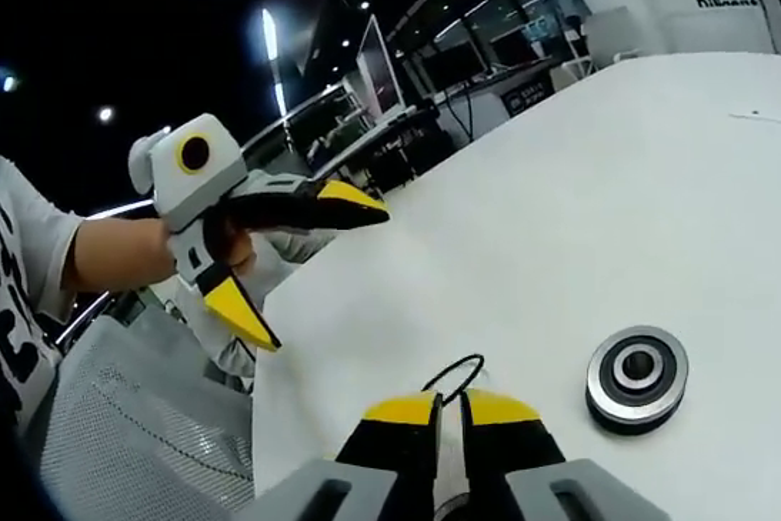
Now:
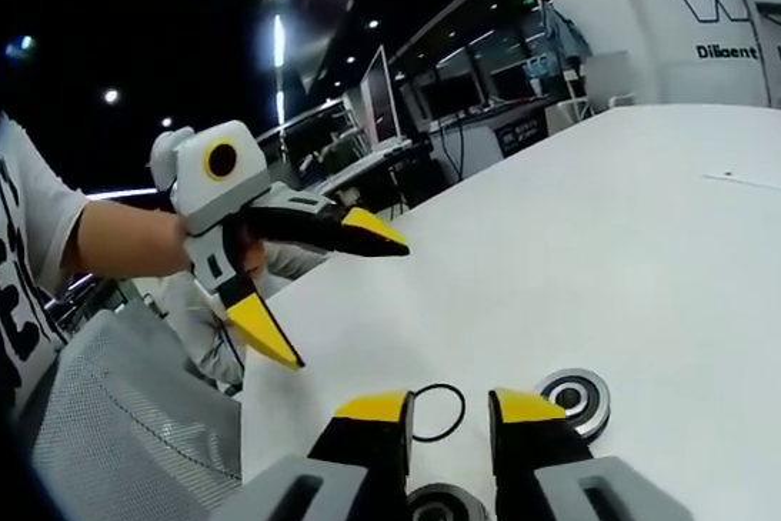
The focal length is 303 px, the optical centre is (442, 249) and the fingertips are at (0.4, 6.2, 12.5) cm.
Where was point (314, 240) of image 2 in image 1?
[296, 221]
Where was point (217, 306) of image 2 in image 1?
[198, 296]
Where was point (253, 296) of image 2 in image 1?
[228, 280]
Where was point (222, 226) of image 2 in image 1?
[202, 219]
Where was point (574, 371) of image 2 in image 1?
[643, 330]
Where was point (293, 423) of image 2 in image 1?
[296, 413]
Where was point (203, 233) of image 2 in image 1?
[184, 229]
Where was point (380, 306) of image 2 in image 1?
[390, 281]
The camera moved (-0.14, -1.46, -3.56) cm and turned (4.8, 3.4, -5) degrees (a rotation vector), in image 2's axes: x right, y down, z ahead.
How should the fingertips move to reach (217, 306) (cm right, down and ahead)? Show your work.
In image 1: (198, 296)
Lens distortion: too large to triangulate
Depth by eye ≈ 13.4 cm
Right of the camera ≈ -12.6 cm
Down from the camera ≈ 3.2 cm
From the fingertips = (right, down, depth) − fingertips = (-12.6, 3.2, 13.4) − (0.4, 6.2, 12.5) = (-13.0, -3.0, 0.9) cm
Between the fingers? no
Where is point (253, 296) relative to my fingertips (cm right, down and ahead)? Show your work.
In image 1: (228, 280)
Lens distortion: too large to triangulate
Depth by eye ≈ 13.6 cm
Right of the camera ≈ -9.9 cm
Down from the camera ≈ 2.4 cm
From the fingertips = (right, down, depth) − fingertips = (-9.9, 2.4, 13.6) − (0.4, 6.2, 12.5) = (-10.3, -3.8, 1.1) cm
Between the fingers? no
